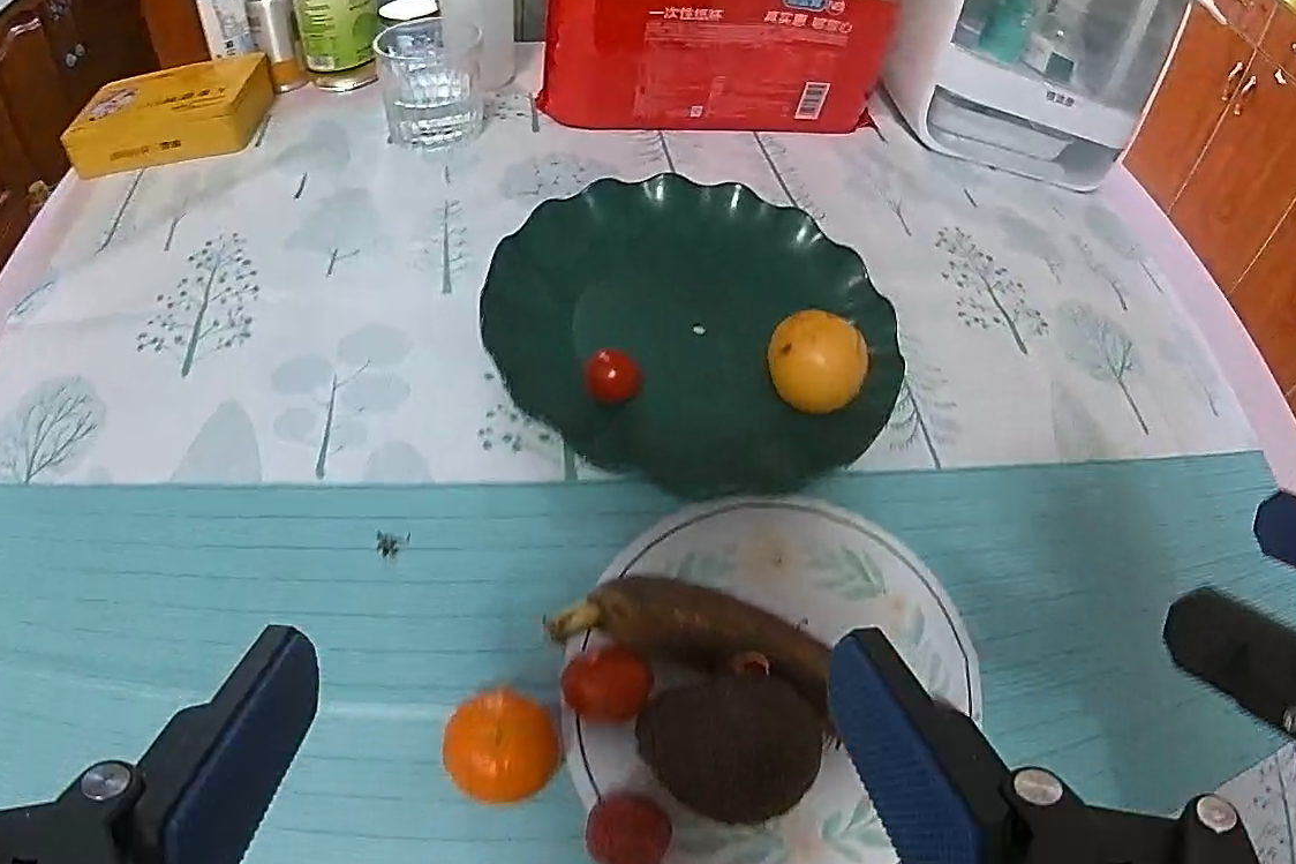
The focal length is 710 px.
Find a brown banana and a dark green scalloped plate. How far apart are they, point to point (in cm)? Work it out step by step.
Brown banana: pixel (702, 629), depth ≈ 27.5 cm
Dark green scalloped plate: pixel (570, 254), depth ≈ 42.4 cm
Offset in the image plane ≈ 19.8 cm
Depth offset = 42.4 − 27.5 = 14.9 cm
Straight-line distance = √(offset in the image plane² + depth offset²) = √(19.8² + 14.9²) = 24.8 cm
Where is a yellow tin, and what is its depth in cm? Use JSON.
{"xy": [172, 113], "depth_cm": 47.6}
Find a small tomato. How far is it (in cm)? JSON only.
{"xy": [612, 375], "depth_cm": 35.8}
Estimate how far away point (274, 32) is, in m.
0.522
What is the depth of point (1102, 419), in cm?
38.9
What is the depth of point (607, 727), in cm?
28.5
